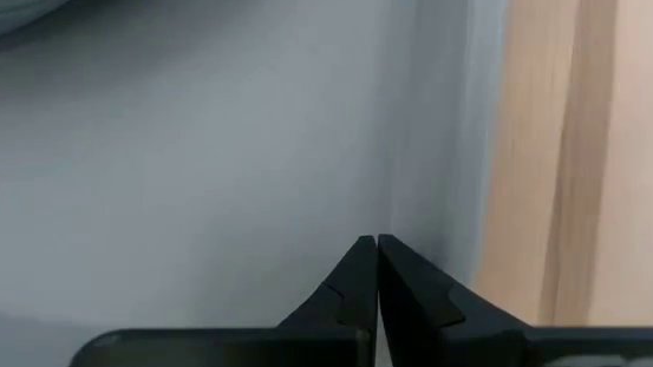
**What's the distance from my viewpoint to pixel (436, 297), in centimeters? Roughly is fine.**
Approx. 7 cm

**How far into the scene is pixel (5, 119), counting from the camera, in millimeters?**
Approx. 131 mm

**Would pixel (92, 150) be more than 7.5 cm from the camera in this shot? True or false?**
True

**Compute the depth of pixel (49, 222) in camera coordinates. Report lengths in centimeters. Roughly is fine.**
Approx. 13 cm

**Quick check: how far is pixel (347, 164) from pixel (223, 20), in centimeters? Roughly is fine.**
Approx. 6 cm

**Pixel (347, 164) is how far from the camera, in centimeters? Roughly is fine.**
Approx. 12 cm

